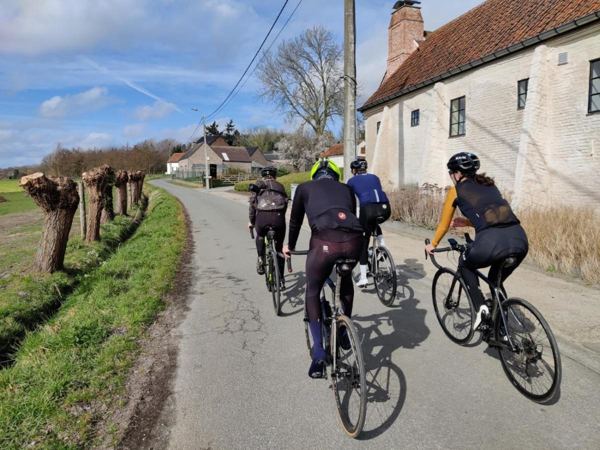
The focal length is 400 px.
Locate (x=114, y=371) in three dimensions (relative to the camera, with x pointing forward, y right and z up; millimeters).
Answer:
(3645, -1689, -1335)

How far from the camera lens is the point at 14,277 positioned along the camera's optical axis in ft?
25.8

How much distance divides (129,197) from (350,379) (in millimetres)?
31603

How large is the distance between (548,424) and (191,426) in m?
2.51

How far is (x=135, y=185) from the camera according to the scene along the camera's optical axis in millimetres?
23875

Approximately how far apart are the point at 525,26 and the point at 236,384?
15.0 meters

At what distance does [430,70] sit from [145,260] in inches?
591

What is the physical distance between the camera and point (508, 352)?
3.56 m

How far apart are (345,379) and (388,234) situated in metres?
8.45

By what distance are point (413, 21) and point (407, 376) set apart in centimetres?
2243

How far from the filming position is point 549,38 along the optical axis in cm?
1199

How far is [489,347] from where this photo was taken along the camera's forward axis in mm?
3828

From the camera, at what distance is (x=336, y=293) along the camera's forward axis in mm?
3064

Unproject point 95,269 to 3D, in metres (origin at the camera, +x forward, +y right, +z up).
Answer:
(8.51, -4.35, -0.95)

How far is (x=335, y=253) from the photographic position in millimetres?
2943

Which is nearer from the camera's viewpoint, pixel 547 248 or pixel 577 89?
pixel 547 248

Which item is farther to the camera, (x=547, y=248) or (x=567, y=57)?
(x=567, y=57)

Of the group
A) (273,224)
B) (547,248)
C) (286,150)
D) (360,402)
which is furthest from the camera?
(286,150)

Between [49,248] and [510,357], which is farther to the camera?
[49,248]

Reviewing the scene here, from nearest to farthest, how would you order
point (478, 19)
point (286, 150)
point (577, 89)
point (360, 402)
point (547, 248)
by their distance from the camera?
point (360, 402), point (547, 248), point (577, 89), point (478, 19), point (286, 150)

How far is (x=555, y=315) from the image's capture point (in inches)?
187

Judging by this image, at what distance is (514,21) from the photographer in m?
14.3

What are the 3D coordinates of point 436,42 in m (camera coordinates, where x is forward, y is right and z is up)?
(19.61, 6.67, 8.92)
